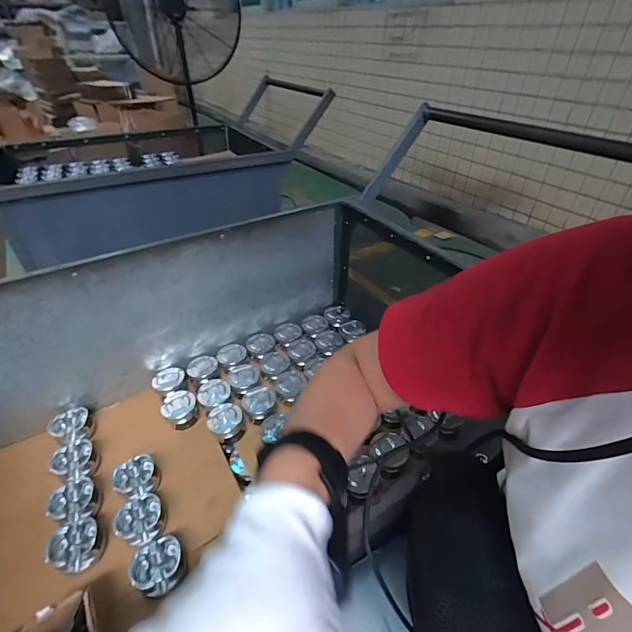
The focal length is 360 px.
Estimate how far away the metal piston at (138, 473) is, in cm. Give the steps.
Opposite edges: (111, 476), (160, 476)
True size ~ 10.3 cm
Size in pixels = 160 - 111 = 49 px
Distance = focal length * true size / size in pixels = 360 * 10.3 / 49 = 75.7 cm
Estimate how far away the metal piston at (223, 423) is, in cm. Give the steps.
Opposite edges: (223, 403), (223, 443)
True size ~ 9.5 cm
Size in pixels = 443 - 403 = 40 px
Distance = focal length * true size / size in pixels = 360 * 9.5 / 40 = 85.5 cm
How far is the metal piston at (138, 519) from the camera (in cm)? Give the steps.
Opposite edges: (138, 496), (138, 545)
True size ~ 9.7 cm
Size in pixels = 545 - 496 = 49 px
Distance = focal length * true size / size in pixels = 360 * 9.7 / 49 = 71.3 cm
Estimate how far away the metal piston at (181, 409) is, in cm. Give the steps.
Opposite edges: (179, 390), (178, 428)
True size ~ 9.5 cm
Size in pixels = sqrt((179 - 178)**2 + (428 - 390)**2) = 38 px
Distance = focal length * true size / size in pixels = 360 * 9.5 / 38 = 90.0 cm
